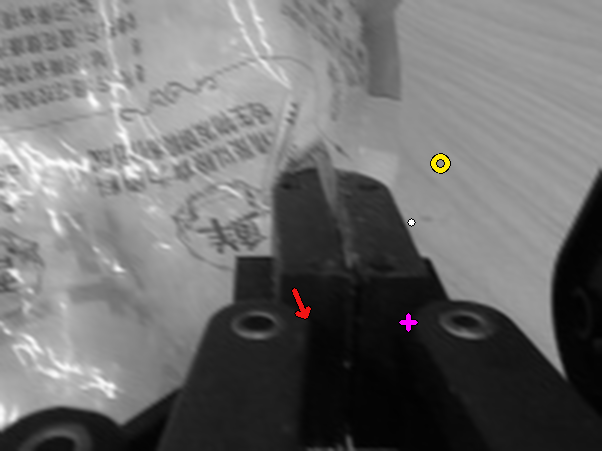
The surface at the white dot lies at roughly 0.281 metres from the camera.
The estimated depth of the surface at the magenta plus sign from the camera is 0.082 metres.
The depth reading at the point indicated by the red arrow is 0.076 metres.
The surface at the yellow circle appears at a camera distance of 0.296 metres.
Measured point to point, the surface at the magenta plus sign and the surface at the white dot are 0.203 metres apart.
